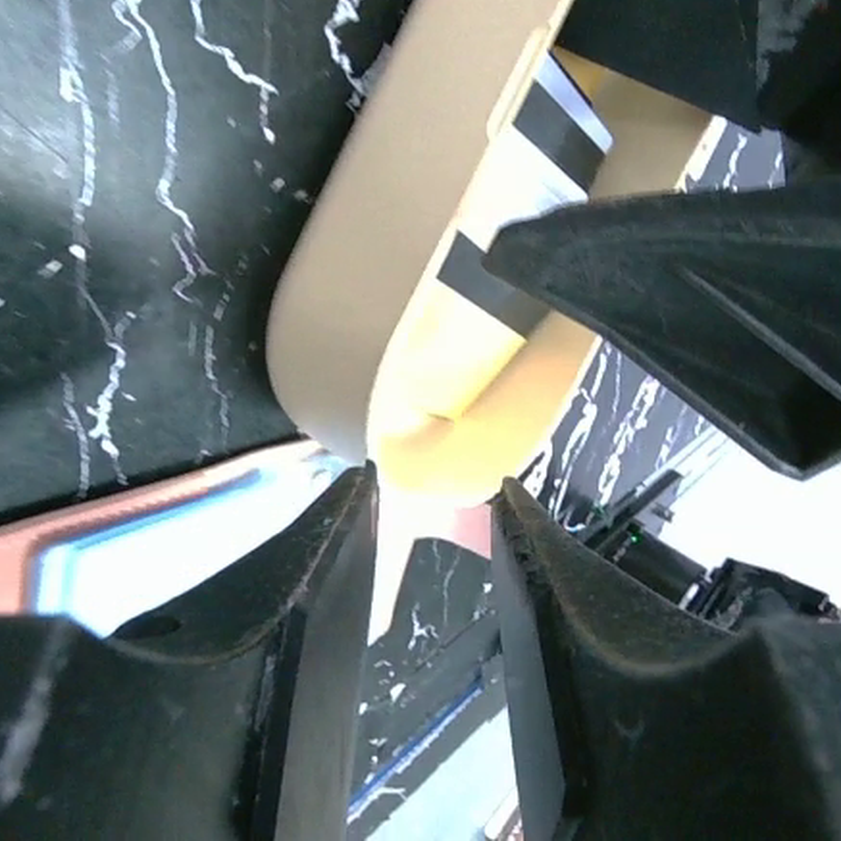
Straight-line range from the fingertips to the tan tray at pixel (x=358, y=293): 0.04 metres.
